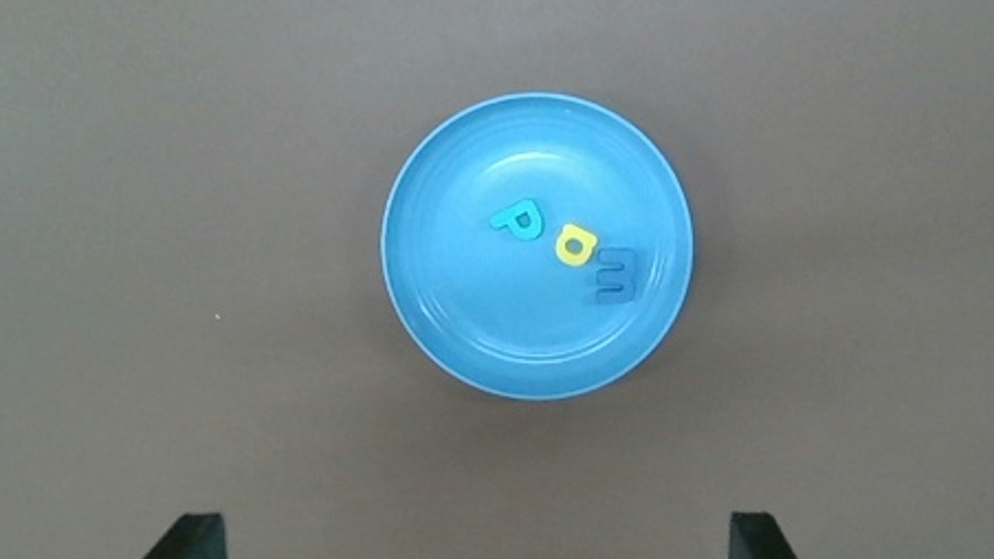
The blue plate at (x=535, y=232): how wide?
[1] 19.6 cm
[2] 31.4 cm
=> [1]
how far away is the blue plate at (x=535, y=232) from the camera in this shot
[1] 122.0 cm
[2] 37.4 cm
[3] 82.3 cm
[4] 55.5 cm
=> [4]
